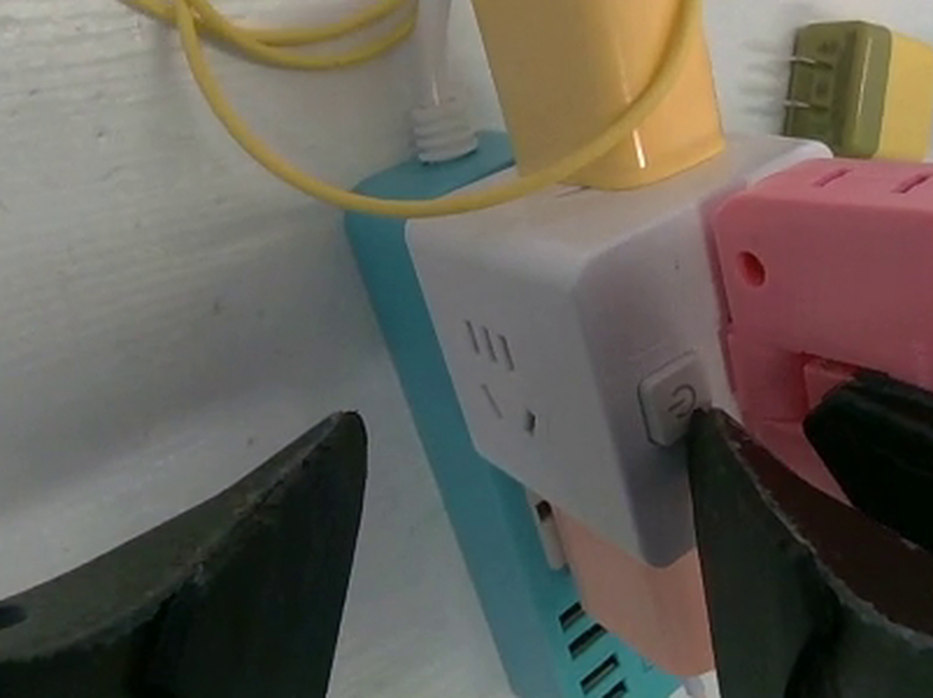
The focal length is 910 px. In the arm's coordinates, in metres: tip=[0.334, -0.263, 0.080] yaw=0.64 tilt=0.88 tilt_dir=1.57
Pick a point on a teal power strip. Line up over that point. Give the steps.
Teal power strip: at (571, 671)
Spot straight below the gripper: (528, 422)
Offset right in the image ≈ 0.035 m
Offset up in the image ≈ -0.078 m
Image right, in the arm's axes = (cos(yaw), sin(yaw)) = (cos(0.64), sin(0.64)) = (0.802, 0.597)
Image up, in the arm's axes = (-sin(yaw), cos(yaw)) = (-0.597, 0.802)
Move = offset right * image right + offset up * image up = 0.035 * (0.802, 0.597) + (-0.078) * (-0.597, 0.802) = (0.075, -0.042) m
Goal = tip + move = (0.334, -0.263) + (0.075, -0.042) = (0.409, -0.305) m
Length of the move = sqrt(0.075^2 + (-0.042)^2) = 0.086 m
Lined up to begin with (within 0.02 m)? 0.086 >= 0.02, so no
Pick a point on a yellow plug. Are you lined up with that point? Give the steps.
Yellow plug: at (575, 8)
Spot straight below the gripper: (528, 422)
Offset right in the image ≈ 0.008 m
Offset up in the image ≈ 0.066 m
Image right, in the arm's axes = (cos(yaw), sin(yaw)) = (cos(0.64), sin(0.64)) = (0.802, 0.597)
Image up, in the arm's axes = (-sin(yaw), cos(yaw)) = (-0.597, 0.802)
Move = offset right * image right + offset up * image up = 0.008 * (0.802, 0.597) + 0.066 * (-0.597, 0.802) = (-0.033, 0.058) m
Goal = tip + move = (0.334, -0.263) + (-0.033, 0.058) = (0.301, -0.205) m
Length of the move = sqrt((-0.033)^2 + 0.058^2) = 0.067 m
Lined up (within 0.02 m)? 0.067 >= 0.02, so no
